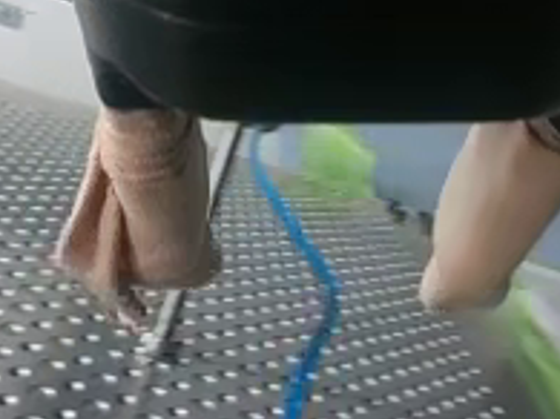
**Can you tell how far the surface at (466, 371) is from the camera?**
approx. 47.0 cm

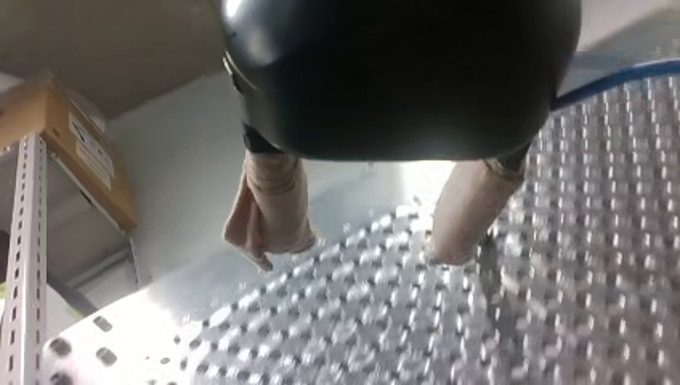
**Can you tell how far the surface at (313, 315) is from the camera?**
approx. 28.6 cm

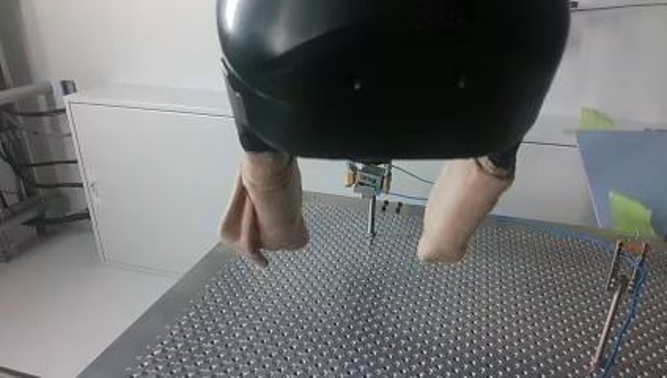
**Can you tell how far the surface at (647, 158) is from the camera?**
approx. 115.3 cm

